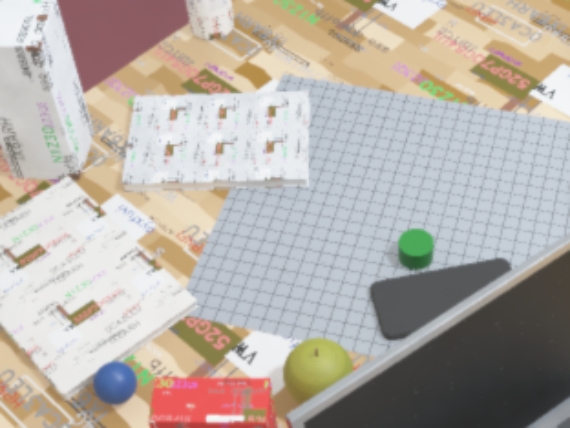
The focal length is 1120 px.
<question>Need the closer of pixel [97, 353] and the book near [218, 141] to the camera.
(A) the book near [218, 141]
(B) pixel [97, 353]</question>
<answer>B</answer>
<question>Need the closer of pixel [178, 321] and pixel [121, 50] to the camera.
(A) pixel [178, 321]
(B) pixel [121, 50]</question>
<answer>A</answer>
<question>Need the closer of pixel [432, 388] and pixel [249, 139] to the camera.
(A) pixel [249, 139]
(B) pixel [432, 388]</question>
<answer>B</answer>
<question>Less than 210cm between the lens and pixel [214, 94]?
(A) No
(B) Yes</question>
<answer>B</answer>
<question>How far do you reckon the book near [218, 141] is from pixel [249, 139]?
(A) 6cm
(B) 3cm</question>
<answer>B</answer>
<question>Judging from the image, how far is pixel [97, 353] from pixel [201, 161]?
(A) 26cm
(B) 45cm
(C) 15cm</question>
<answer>A</answer>
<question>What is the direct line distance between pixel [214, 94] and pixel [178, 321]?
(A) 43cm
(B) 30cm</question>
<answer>B</answer>
